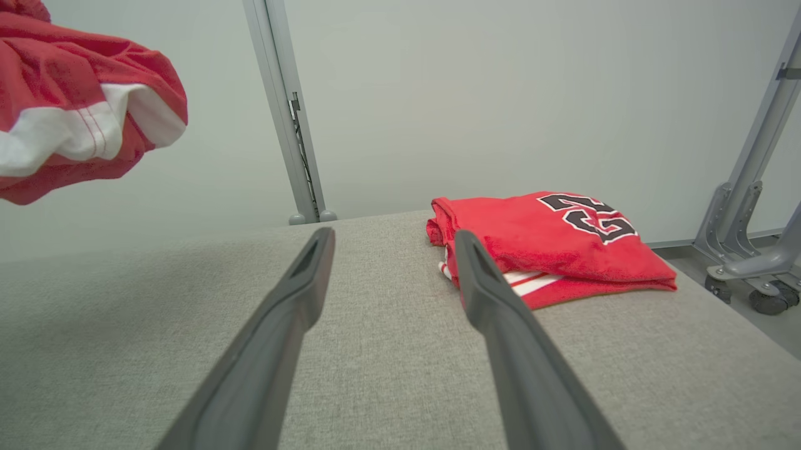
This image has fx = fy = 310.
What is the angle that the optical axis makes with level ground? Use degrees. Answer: 29°
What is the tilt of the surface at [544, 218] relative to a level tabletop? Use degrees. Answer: 4°
